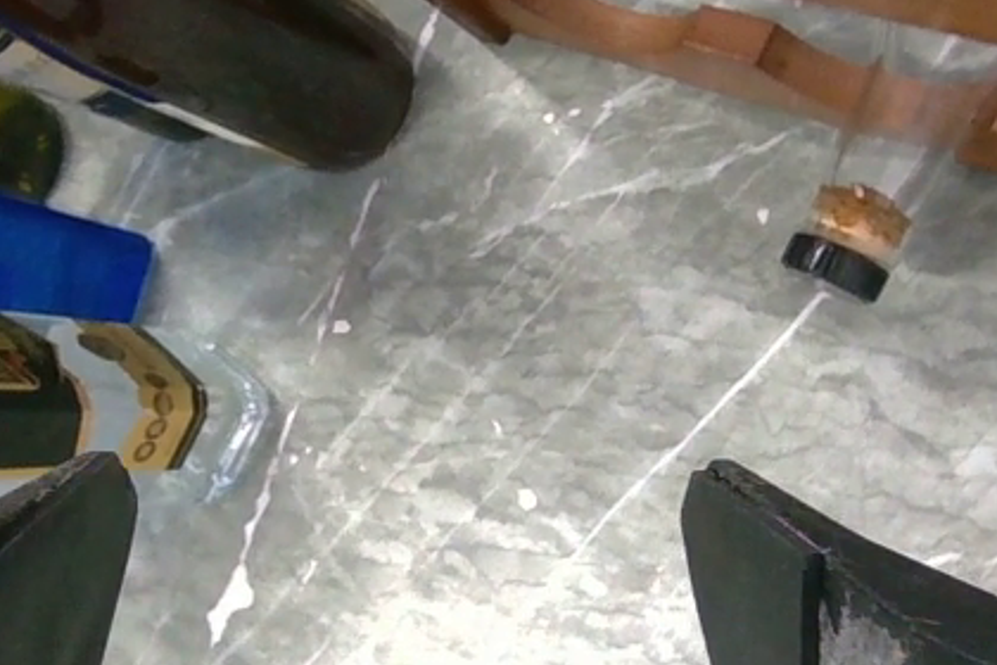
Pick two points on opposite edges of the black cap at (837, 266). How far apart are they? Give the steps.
Physical span ≈ 2.7 cm
Endpoints: (789, 244), (882, 287)
Span in pixels = √((882 − 789)² + (287 − 244)²) = 102 px
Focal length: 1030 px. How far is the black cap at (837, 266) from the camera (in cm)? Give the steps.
Distance = focal length × physical span / span in pixels = 1030 × 2.7 / 102 = 27.3 cm
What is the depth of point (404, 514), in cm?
40.8
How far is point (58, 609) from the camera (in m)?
0.12
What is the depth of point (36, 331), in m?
0.38
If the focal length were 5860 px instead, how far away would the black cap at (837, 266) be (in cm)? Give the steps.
Distance = focal length × physical span / span in pixels = 5860 × 2.7 / 102 = 155.1 cm
